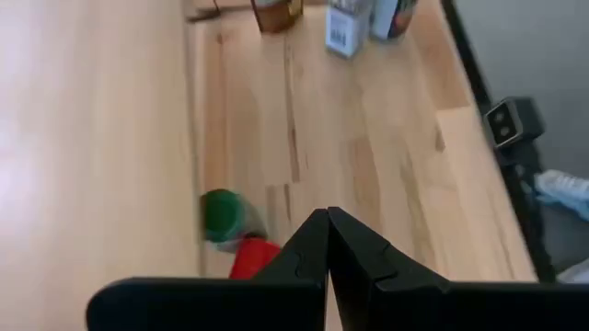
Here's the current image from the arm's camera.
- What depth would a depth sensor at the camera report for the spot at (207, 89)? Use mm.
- 403 mm
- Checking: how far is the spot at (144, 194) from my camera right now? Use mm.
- 200 mm
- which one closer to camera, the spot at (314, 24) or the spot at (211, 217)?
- the spot at (211, 217)
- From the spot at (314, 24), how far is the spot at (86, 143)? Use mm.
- 338 mm
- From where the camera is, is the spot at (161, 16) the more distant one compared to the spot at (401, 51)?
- no
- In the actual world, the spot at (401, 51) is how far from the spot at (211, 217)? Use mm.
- 337 mm
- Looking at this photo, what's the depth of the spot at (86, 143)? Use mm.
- 213 mm
